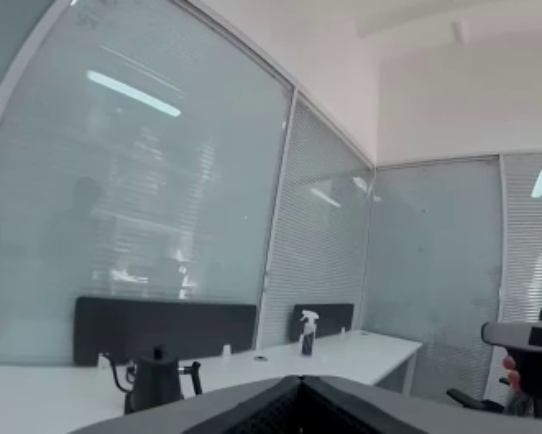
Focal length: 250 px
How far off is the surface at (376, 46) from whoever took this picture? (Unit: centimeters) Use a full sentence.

The camera is separated from the surface at (376, 46) by 261.0cm.

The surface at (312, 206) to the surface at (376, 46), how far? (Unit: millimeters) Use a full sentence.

The straight-line distance between the surface at (312, 206) and the surface at (376, 46) is 2427mm.

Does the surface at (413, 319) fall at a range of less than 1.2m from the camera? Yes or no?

No.

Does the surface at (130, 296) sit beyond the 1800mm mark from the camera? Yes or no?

No.

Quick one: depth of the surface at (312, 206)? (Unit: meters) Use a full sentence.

The depth of the surface at (312, 206) is 1.659m.

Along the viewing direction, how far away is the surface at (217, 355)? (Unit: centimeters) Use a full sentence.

The distance from the camera to the surface at (217, 355) is 104.4cm.

